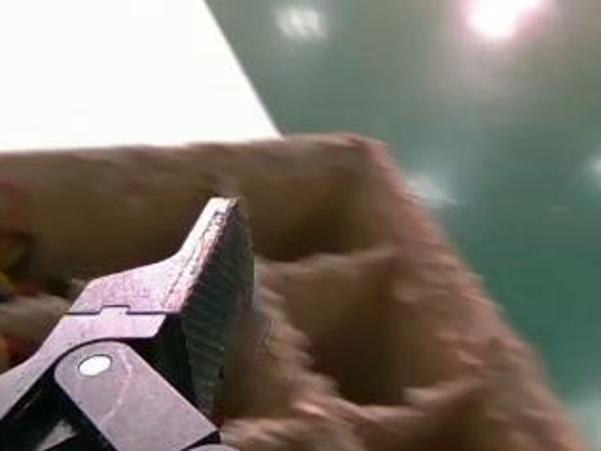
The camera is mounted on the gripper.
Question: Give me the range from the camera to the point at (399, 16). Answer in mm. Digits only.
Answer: 2288

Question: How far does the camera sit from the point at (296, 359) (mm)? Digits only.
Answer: 406

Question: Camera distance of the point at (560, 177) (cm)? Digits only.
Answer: 193.9

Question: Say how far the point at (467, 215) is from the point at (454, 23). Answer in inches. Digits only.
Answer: 31.3

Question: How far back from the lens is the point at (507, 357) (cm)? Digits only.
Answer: 40.5

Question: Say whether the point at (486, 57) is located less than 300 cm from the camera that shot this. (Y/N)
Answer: Y.

